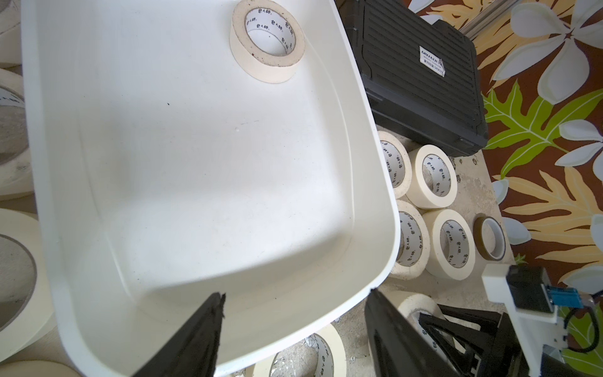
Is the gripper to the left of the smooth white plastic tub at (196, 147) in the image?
no
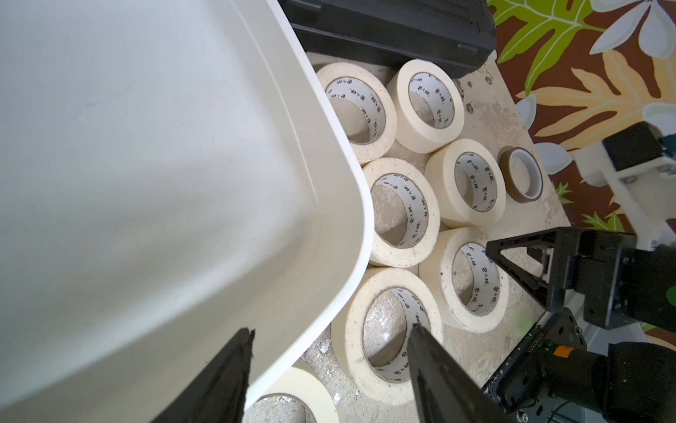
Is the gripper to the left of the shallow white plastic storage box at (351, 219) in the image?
yes
